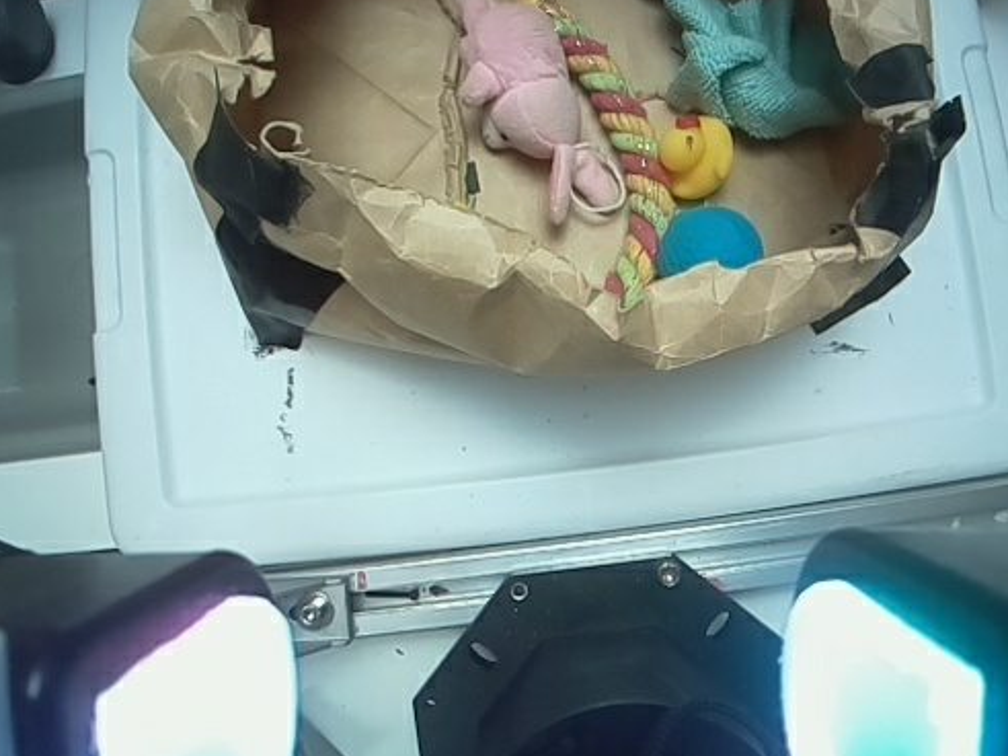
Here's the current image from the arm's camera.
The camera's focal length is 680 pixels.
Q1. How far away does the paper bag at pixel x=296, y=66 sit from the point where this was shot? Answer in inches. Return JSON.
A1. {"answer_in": 11.7}

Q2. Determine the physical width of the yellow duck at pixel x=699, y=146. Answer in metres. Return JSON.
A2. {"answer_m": 0.029}

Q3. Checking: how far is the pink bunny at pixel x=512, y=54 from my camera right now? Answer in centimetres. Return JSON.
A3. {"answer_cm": 26.8}

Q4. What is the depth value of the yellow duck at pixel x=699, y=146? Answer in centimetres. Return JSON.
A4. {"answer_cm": 27.2}

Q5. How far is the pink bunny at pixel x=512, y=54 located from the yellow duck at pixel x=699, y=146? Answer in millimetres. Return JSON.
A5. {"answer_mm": 84}

